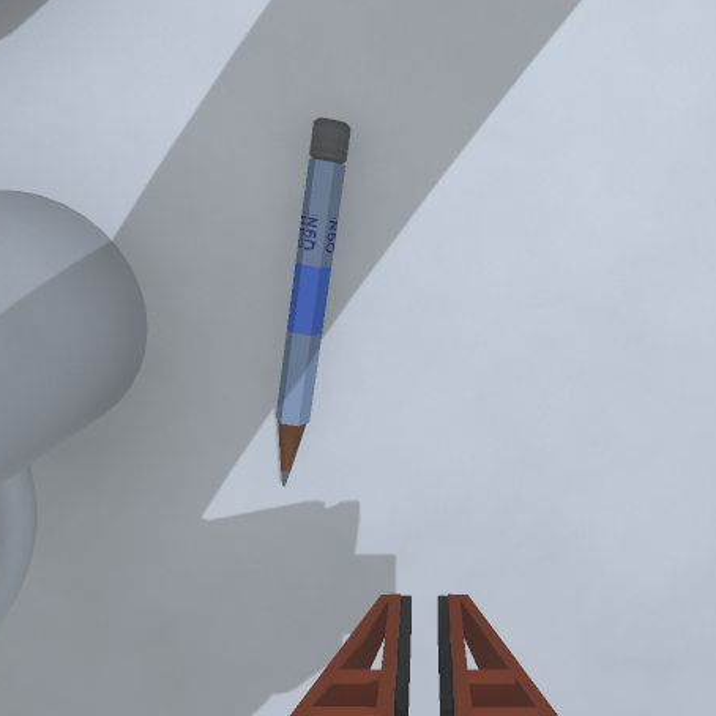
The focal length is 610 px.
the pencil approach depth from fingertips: 0.063 m
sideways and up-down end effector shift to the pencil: 0.029 m to the left / 0.049 m up
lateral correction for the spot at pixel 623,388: right
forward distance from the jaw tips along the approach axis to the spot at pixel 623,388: 0.074 m
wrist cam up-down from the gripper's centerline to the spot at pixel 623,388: 0.017 m up
